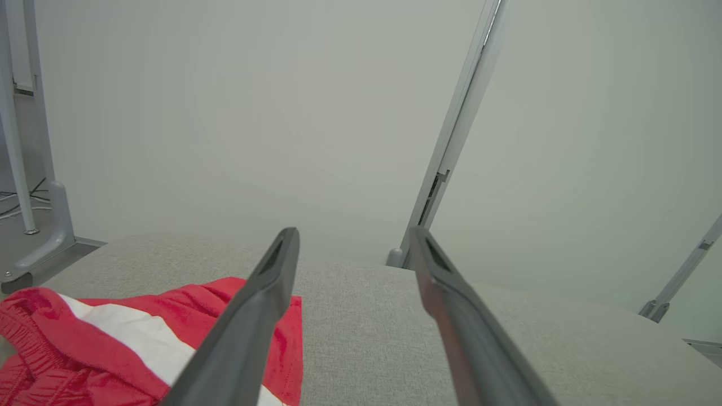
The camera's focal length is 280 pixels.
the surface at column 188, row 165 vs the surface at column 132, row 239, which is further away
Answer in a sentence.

The surface at column 188, row 165 sits farther back.

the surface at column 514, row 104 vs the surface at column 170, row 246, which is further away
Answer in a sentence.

The surface at column 514, row 104 sits farther back.

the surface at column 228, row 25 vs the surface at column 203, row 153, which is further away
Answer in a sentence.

The surface at column 203, row 153 sits farther back.

